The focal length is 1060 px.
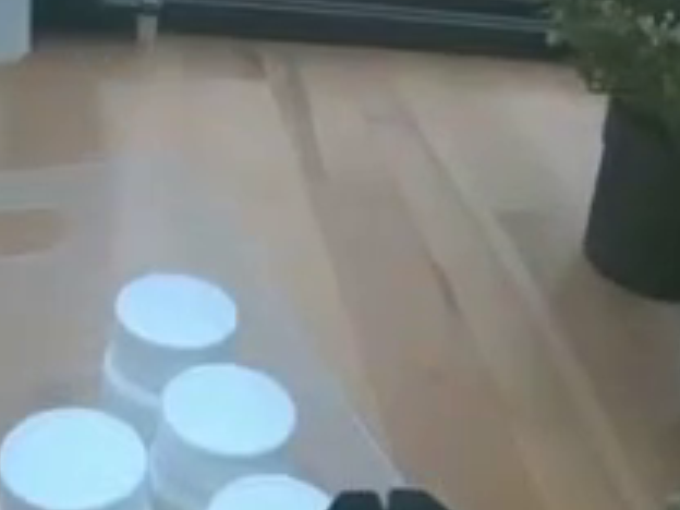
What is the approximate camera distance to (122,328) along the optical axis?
29.8cm

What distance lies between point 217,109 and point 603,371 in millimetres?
263

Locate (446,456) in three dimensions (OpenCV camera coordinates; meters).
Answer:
(0.039, 0.074, 0.384)

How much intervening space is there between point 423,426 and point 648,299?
158 mm

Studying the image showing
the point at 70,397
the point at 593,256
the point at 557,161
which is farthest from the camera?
the point at 557,161

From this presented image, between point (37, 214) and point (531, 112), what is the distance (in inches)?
14.09

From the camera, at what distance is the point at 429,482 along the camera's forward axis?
370 millimetres

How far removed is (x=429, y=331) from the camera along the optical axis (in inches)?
17.65

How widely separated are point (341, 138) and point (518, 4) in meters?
0.231

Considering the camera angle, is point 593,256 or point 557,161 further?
point 557,161

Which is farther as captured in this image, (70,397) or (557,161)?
(557,161)

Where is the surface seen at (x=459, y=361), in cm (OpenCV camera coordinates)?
(4.8, 4.4, 43.4)

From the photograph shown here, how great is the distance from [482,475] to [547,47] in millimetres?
417

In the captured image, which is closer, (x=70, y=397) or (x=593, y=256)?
(x=70, y=397)

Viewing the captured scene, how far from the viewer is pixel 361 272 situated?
1.562ft

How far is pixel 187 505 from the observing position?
0.261 metres

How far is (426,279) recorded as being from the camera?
0.483 metres

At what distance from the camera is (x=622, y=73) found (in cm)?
42.0

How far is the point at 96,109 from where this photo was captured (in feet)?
1.864

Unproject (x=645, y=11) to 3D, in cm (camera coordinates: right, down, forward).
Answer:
(11.1, -8.7, 40.6)

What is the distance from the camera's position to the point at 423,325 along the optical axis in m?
0.452

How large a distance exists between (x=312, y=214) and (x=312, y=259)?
0.040 m

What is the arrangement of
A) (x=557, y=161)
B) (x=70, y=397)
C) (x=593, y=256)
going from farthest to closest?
(x=557, y=161)
(x=593, y=256)
(x=70, y=397)
